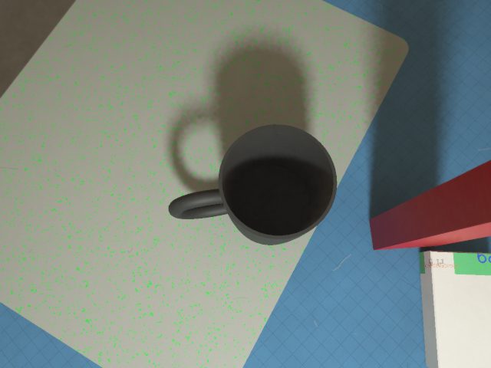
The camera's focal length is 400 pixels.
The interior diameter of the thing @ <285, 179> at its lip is 70 mm.
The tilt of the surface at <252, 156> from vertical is 3 deg.
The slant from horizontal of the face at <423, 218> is 90 deg.
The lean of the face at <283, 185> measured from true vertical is 90 deg.
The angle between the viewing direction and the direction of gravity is 14 deg.
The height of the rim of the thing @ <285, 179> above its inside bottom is 75 mm.
